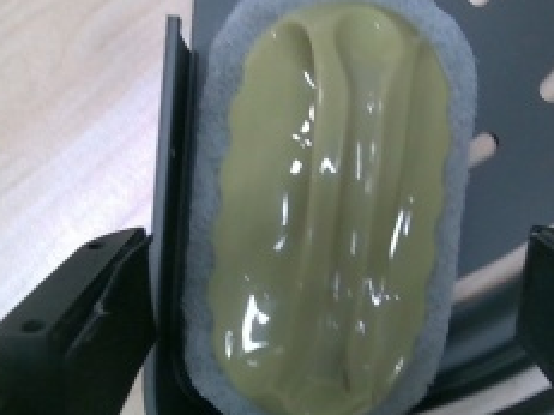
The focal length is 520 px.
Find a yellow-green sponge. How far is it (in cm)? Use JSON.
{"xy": [329, 207], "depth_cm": 13.1}
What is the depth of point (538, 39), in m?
0.173
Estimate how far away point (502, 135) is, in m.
0.176
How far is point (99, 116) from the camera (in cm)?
16.8
